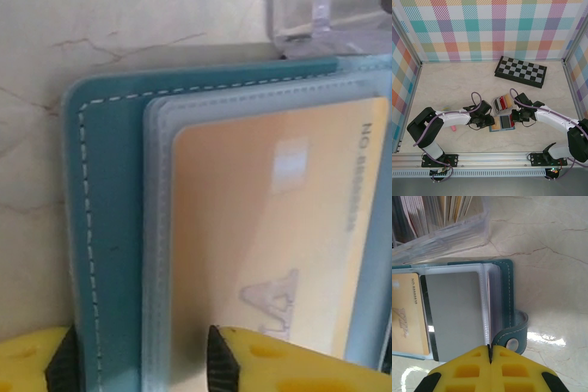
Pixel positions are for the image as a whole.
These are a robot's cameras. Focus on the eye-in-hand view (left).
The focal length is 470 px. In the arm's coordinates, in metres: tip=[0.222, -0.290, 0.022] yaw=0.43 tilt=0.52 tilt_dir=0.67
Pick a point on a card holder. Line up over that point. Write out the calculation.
Card holder: at (85, 244)
Spot straight below the gripper: (144, 351)
Error right in the picture ≈ -0.011 m
Error up in the picture ≈ 0.026 m
Picture right, in the arm's axes = (cos(yaw), sin(yaw)) = (cos(0.43), sin(0.43)) = (0.909, 0.417)
Picture up, in the arm's axes = (-sin(yaw), cos(yaw)) = (-0.417, 0.909)
Move = error right × picture right + error up × picture up = -0.011 × (0.909, 0.417) + 0.026 × (-0.417, 0.909) = (-0.021, 0.019) m
New position = tip + move = (0.222, -0.290) + (-0.021, 0.019) = (0.201, -0.271) m
Length of the move = √((-0.021)² + 0.019²) = 0.028 m
Lined up already (within 0.02 m)? 0.028 ≥ 0.02, so no
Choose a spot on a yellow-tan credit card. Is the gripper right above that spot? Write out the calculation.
Yellow-tan credit card: at (279, 232)
Spot straight below the gripper: (144, 351)
Error right in the picture ≈ 0.028 m
Error up in the picture ≈ 0.021 m
Picture right, in the arm's axes = (cos(yaw), sin(yaw)) = (cos(0.43), sin(0.43)) = (0.909, 0.417)
Picture up, in the arm's axes = (-sin(yaw), cos(yaw)) = (-0.417, 0.909)
Move = error right × picture right + error up × picture up = 0.028 × (0.909, 0.417) + 0.021 × (-0.417, 0.909) = (0.017, 0.031) m
New position = tip + move = (0.222, -0.290) + (0.017, 0.031) = (0.239, -0.259) m
Length of the move = √(0.017² + 0.031²) = 0.035 m
Lined up (within 0.02 m)? 0.035 ≥ 0.02, so no
